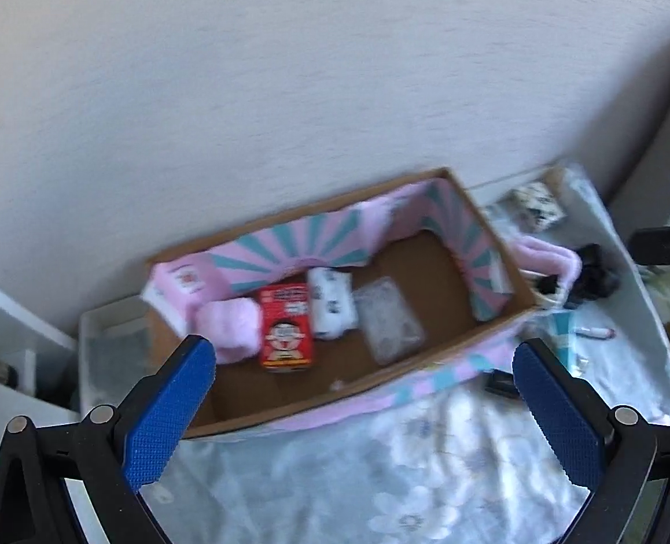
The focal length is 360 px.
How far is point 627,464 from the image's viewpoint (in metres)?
0.04

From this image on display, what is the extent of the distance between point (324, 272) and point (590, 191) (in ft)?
1.24

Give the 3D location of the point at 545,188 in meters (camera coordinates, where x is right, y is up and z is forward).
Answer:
(0.289, 0.115, 0.420)

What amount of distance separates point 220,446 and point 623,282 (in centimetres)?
51.6

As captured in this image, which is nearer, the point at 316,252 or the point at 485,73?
the point at 485,73

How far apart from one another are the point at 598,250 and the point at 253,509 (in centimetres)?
50.2

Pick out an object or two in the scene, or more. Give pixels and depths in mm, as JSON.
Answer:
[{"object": "cardboard box", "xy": [365, 393], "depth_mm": 265}, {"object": "red carton", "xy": [286, 333], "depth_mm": 353}]

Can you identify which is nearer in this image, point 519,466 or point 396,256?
point 519,466

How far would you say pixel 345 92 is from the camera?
250 millimetres

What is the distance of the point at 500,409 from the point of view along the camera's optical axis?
32.1cm

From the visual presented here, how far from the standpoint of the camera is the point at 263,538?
0.28 metres

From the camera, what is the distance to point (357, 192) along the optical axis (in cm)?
33.4

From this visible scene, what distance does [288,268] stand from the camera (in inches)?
14.88

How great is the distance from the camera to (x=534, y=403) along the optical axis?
8.7cm

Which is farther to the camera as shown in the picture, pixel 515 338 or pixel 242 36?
pixel 515 338

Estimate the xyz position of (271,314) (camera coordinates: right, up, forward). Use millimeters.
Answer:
(-66, -44, 362)

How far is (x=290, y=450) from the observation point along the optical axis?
1.079ft

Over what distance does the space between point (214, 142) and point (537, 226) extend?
1.265ft
